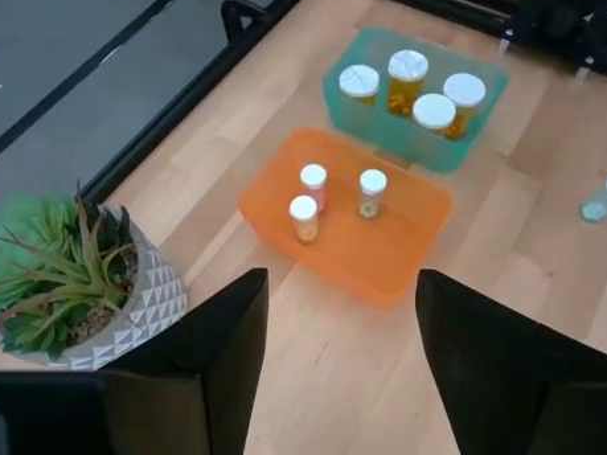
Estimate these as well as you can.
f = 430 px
Query: In the real world, how wide is the orange bin? Use cm. Just the number.
Result: 13.4
Query: Is the round white cap seen at [464, 89]'s width bigger than 2 cm? Yes or no?
Result: Yes
Query: what length is the orange bin
Use cm. Just the number.
Result: 19.5
